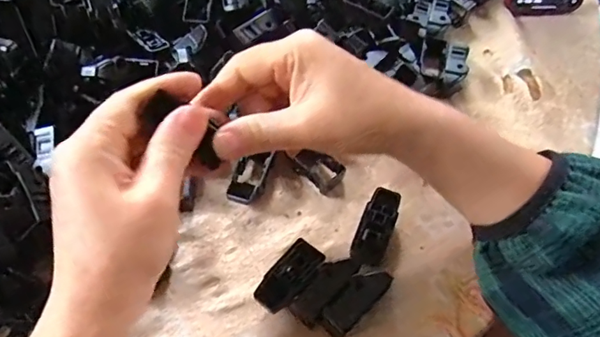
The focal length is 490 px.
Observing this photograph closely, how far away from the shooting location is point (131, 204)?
0.684 ft

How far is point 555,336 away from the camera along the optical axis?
0.282 meters

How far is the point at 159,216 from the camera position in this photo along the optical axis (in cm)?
21.2

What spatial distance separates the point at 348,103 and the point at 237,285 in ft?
0.464

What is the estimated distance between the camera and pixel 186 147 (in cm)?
23.1

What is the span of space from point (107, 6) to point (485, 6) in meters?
0.340

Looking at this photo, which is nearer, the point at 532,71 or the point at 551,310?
the point at 551,310

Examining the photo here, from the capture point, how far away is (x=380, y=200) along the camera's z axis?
0.329 m

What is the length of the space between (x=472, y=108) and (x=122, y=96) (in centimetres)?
28.9

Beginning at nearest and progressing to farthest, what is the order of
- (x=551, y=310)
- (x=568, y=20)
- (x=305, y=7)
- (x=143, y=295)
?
1. (x=143, y=295)
2. (x=551, y=310)
3. (x=305, y=7)
4. (x=568, y=20)

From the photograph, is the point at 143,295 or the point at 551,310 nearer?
the point at 143,295

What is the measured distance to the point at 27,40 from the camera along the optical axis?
34.6 centimetres

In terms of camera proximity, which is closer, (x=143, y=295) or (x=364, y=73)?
(x=143, y=295)

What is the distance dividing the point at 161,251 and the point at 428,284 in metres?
0.182

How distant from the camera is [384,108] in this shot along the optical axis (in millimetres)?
248

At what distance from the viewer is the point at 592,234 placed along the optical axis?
0.265m

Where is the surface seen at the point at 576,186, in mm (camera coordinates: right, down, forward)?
(157, 10, 278)

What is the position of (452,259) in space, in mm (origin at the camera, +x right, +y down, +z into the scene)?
(102, 61, 327)

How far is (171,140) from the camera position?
22.7cm

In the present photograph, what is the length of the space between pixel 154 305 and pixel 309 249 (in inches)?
4.01

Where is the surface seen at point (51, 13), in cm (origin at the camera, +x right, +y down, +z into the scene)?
(-17.9, -11.2, 35.3)

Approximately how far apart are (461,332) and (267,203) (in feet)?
0.495

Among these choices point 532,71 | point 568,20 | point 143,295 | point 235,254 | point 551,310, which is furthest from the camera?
point 568,20
